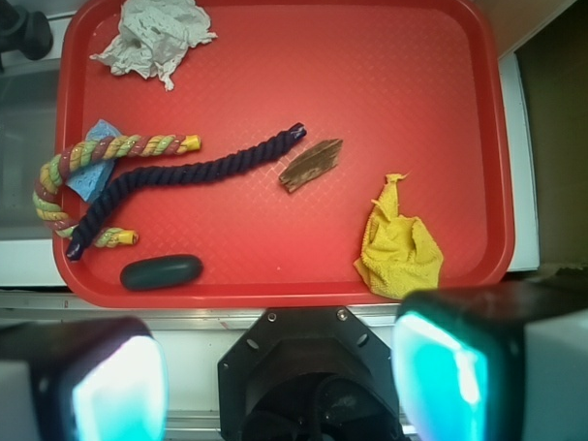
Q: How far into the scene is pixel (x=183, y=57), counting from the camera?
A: Approx. 28 cm
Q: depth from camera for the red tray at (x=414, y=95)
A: Approx. 29 cm
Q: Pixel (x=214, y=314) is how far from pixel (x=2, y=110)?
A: Approx. 30 cm
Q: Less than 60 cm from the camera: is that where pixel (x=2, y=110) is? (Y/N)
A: Y
